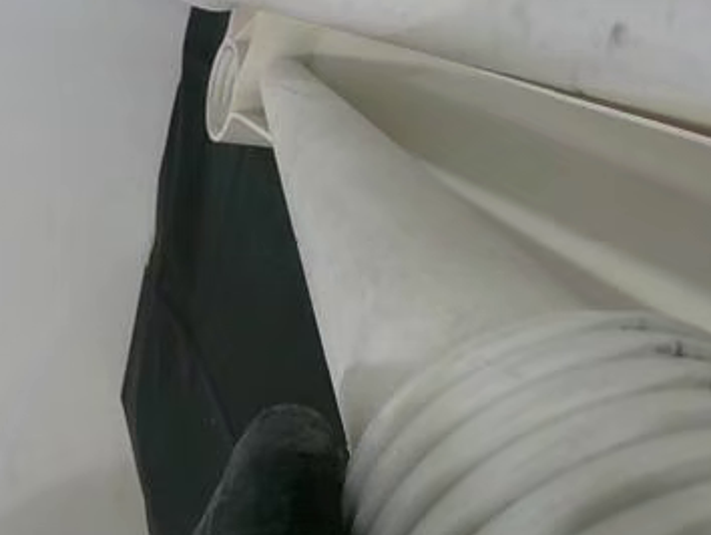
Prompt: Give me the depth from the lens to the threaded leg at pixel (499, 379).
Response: 7.2 cm

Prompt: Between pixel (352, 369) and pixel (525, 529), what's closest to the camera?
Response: Pixel (525, 529)

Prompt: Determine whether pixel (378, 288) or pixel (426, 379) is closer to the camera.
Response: Pixel (426, 379)

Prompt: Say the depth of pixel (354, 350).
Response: 10.2 cm

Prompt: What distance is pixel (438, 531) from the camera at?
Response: 6.5 cm

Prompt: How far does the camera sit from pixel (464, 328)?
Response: 8.6 cm

